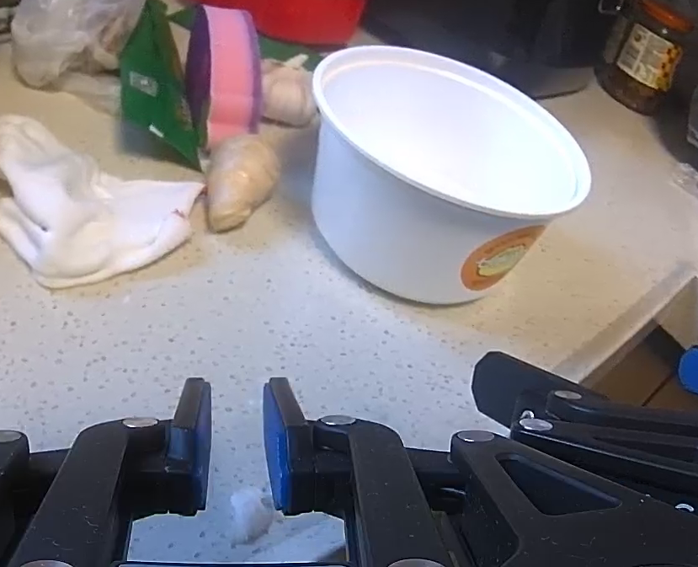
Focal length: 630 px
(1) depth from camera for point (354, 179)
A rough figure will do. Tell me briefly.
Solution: Estimated at 28 centimeters.
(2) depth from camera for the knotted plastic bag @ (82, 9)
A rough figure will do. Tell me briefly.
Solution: Estimated at 35 centimeters.
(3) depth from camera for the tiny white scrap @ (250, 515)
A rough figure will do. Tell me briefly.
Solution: Estimated at 21 centimeters.
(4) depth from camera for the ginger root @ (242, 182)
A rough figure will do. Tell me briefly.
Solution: Estimated at 31 centimeters.
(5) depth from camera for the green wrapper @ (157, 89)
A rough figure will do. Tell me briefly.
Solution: Estimated at 35 centimeters.
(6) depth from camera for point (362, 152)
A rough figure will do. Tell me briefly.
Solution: Estimated at 26 centimeters.
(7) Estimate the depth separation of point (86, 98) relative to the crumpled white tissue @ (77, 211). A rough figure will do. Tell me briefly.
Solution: Around 11 centimeters, I think.
